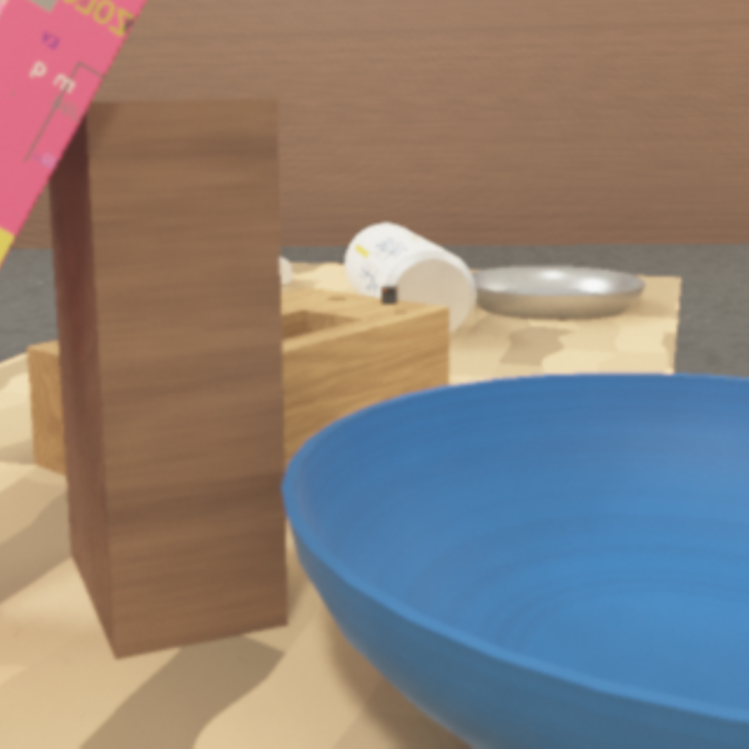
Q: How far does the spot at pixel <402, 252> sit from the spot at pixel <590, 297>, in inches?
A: 4.9
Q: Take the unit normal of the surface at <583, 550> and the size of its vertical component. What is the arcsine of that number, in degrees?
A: 62
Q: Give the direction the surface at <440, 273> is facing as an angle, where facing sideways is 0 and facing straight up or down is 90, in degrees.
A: 1
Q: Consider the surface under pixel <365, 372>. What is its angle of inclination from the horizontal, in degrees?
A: 90
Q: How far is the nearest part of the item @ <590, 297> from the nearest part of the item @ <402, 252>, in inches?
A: 0.8
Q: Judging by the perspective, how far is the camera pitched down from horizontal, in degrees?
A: 15
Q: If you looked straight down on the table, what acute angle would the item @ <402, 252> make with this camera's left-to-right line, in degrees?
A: 79
